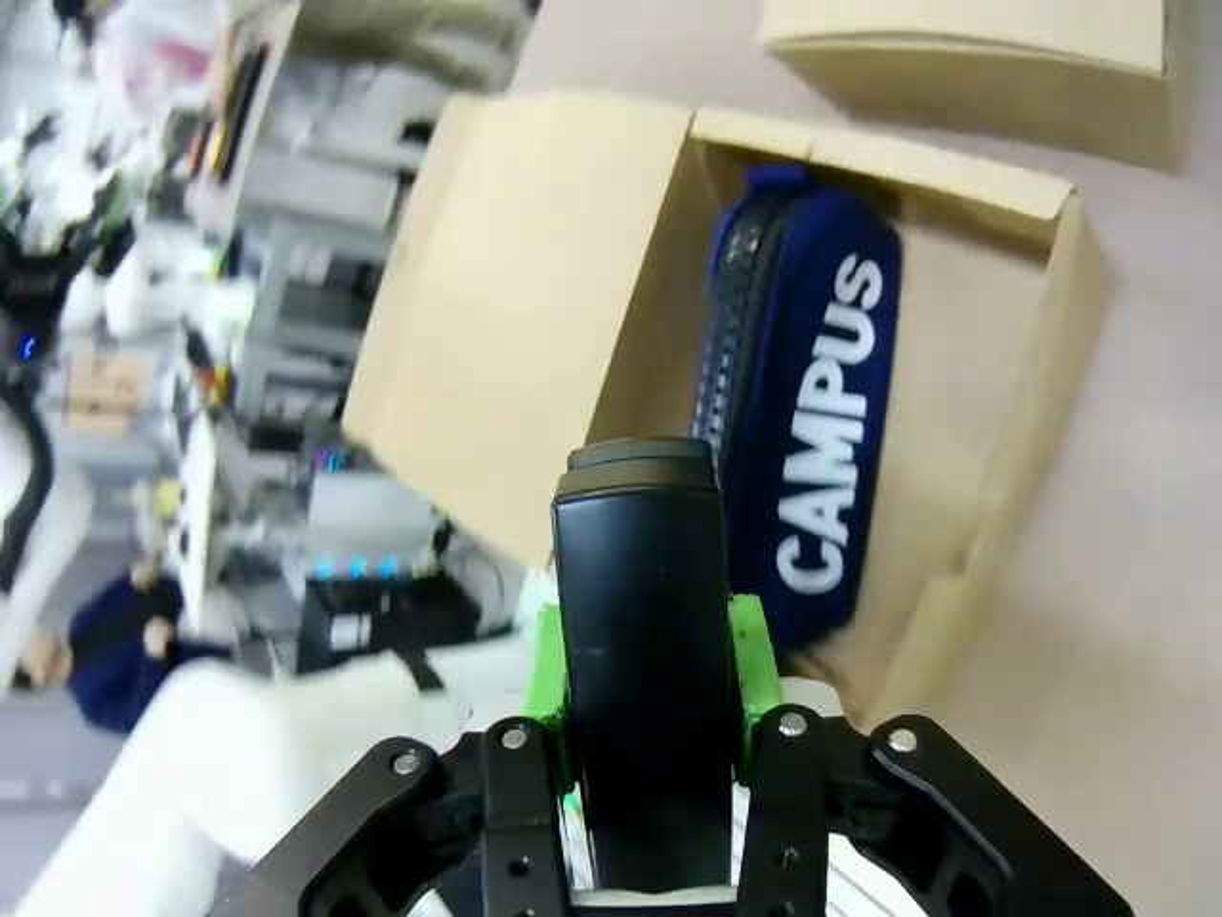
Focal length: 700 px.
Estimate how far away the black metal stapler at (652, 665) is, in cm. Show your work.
Physical size ≈ 2.8 cm
Endpoints: (566, 671), (732, 660)
Size in pixels = √((732 − 566)² + (671 − 660)²) = 166 px
Distance from the camera = focal length × physical size ÷ size in pixels = 700 × 2.8 ÷ 166 = 11.8 cm
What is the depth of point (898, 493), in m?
0.30
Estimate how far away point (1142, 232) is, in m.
0.22
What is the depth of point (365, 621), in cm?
184.9
